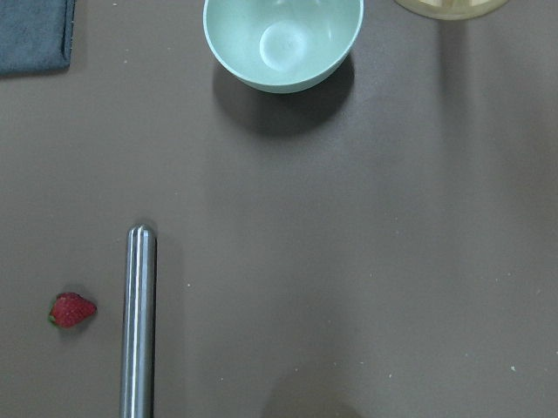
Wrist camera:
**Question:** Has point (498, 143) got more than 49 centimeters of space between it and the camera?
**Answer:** no

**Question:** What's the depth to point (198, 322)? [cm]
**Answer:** It's about 35.7 centimeters away.

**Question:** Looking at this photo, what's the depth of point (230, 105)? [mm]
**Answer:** Somewhere near 387 millimeters.

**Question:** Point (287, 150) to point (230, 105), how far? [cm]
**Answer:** That's roughly 7.1 centimeters.

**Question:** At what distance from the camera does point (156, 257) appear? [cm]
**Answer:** Roughly 37.1 centimeters from the viewpoint.

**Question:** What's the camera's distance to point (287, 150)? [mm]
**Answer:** Point (287, 150) sits about 373 millimeters away.

